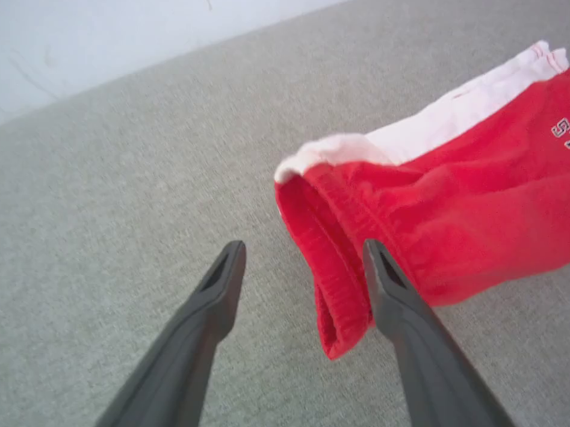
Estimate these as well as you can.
depth reading for point (203,32) (centimeters): 46.2
point (170,288) camera range (centimeters): 18.0
point (303,89) camera range (centimeters): 25.7
point (229,272) depth estimate (centimeters): 9.2
farther target (point (85,43), point (325,89)): point (85,43)
